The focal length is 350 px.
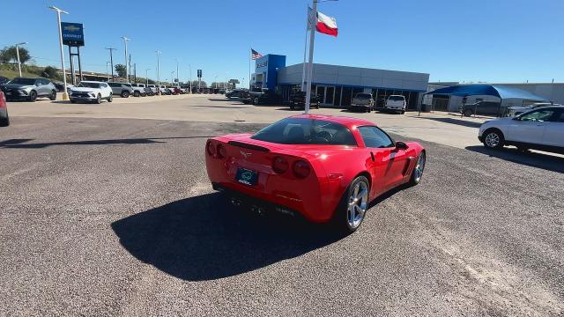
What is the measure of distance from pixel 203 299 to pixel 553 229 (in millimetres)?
4658

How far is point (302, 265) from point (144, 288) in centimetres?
138

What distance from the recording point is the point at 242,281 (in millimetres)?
2971

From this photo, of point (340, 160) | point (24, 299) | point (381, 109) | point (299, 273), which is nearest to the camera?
point (24, 299)

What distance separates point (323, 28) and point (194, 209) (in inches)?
586

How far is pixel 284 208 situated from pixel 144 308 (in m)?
1.59

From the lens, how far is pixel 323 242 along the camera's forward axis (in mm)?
3828

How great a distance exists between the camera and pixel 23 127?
1123 cm

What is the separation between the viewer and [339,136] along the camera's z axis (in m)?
4.37

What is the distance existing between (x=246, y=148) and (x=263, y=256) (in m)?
1.18

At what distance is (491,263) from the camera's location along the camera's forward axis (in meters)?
3.60

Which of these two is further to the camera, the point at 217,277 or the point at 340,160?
the point at 340,160

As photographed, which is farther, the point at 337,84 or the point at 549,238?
the point at 337,84

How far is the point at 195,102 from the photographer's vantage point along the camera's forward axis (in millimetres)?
38562

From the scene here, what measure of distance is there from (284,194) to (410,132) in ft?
48.4

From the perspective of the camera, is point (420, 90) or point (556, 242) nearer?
point (556, 242)

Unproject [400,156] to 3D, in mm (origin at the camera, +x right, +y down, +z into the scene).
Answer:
(1745, -32, 5207)

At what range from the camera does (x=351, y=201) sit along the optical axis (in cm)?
400

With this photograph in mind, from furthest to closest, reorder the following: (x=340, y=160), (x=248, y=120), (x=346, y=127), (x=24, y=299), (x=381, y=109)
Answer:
(x=381, y=109), (x=248, y=120), (x=346, y=127), (x=340, y=160), (x=24, y=299)

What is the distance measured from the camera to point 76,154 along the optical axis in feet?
24.5

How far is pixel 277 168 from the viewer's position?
362 centimetres

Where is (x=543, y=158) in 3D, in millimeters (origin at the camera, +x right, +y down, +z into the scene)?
(8091, -14, 10953)

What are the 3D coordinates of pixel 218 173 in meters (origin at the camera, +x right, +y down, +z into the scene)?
(-0.75, 0.17, 4.19)
